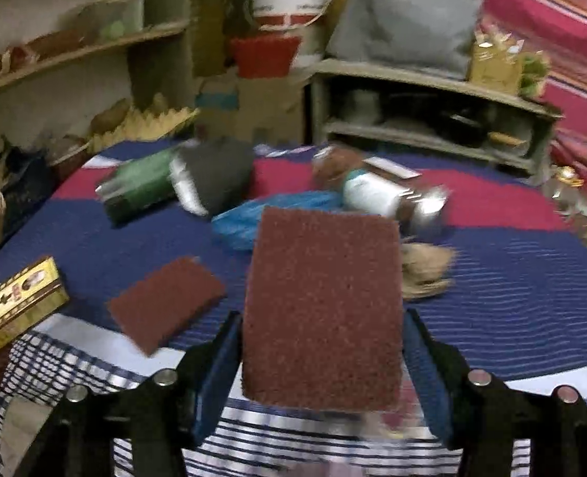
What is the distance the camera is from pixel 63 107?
66.9 centimetres

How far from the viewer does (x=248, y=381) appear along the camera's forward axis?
0.105m

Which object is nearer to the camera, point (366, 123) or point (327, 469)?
point (327, 469)

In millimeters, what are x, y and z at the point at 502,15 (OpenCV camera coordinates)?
(754, -830, 784)

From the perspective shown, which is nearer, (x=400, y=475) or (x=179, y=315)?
(x=400, y=475)

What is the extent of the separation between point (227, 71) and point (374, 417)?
3.652 feet

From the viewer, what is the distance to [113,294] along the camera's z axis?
0.806 ft

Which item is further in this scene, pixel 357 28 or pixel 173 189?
pixel 357 28

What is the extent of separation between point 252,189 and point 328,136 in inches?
27.87

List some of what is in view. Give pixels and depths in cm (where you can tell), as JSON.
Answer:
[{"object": "blue plastic bag", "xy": [241, 224], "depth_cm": 27.0}, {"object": "brown paper wad", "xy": [424, 269], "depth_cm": 21.6}, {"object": "green bottle", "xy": [140, 188], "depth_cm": 31.9}, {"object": "yellow box", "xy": [17, 306]}, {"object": "dark foil packet", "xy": [210, 181], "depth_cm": 31.1}, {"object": "jar", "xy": [388, 196], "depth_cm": 27.4}]

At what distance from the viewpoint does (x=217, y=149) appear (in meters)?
0.327

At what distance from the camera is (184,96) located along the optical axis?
86.0 centimetres

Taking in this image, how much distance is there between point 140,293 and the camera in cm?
23.0

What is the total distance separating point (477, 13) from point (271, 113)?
2.221 feet

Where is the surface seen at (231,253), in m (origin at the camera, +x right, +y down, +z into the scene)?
(-0.055, 0.013, 0.285)

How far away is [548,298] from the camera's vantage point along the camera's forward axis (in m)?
0.208

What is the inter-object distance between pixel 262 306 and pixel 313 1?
1120mm

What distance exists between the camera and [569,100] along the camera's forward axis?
86.3cm
